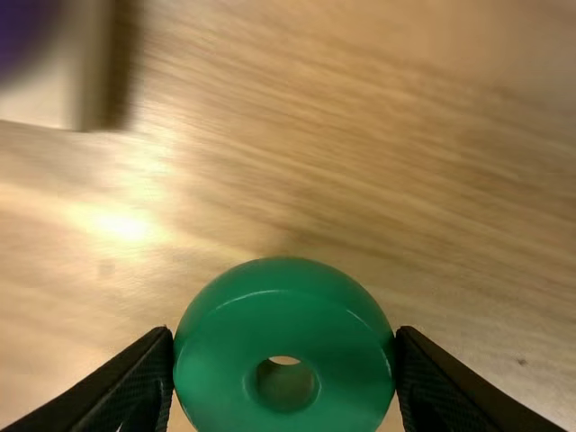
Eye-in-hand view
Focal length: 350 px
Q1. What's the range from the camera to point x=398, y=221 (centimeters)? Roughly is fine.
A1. Its depth is about 13 centimeters.

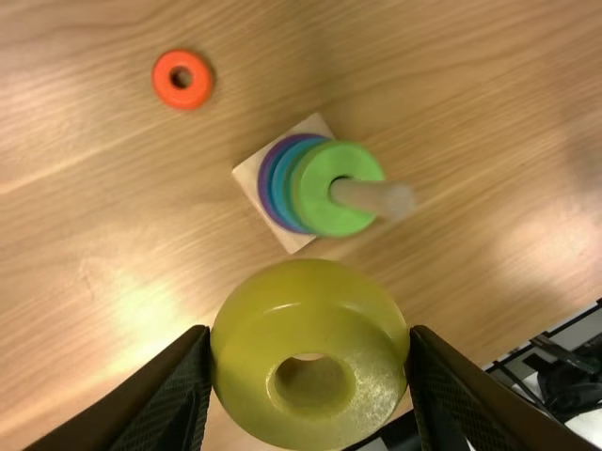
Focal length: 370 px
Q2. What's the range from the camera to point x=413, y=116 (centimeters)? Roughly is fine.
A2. Its depth is about 33 centimeters.

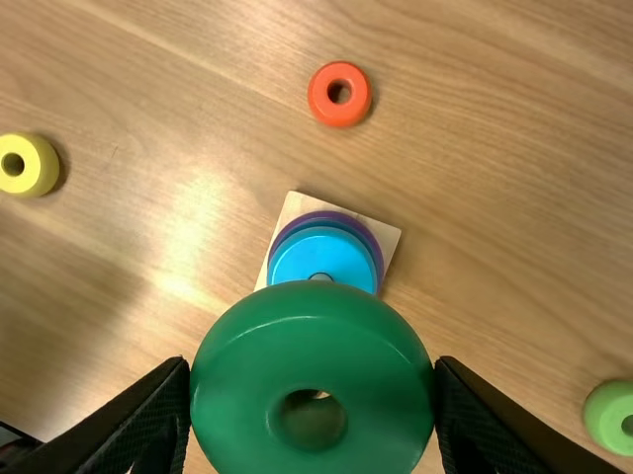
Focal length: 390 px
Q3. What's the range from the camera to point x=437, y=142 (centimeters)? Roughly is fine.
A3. Its depth is about 27 centimeters.

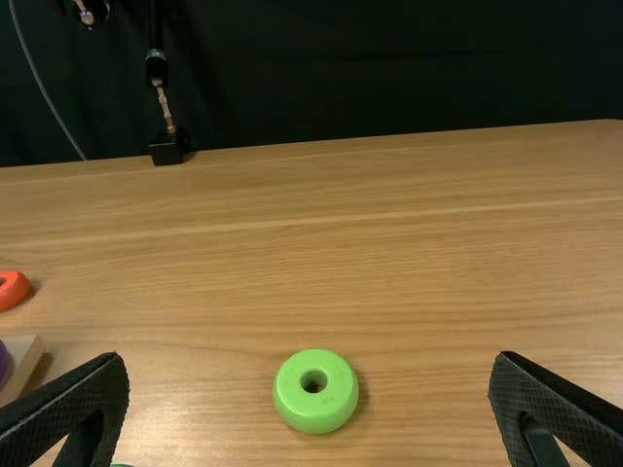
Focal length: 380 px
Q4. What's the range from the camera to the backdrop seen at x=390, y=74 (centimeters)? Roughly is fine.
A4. Its depth is about 64 centimeters.

